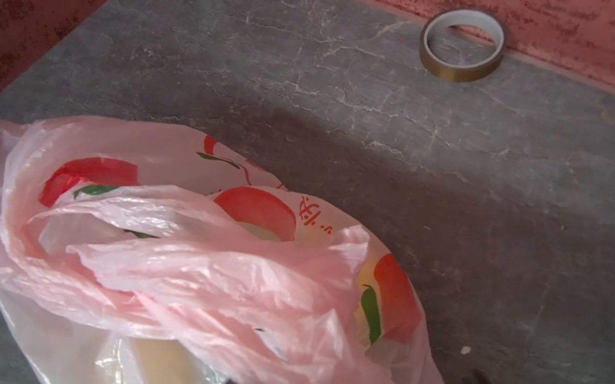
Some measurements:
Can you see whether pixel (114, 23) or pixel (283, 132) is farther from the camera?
pixel (114, 23)
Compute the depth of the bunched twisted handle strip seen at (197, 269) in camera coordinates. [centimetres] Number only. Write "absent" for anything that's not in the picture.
10.8
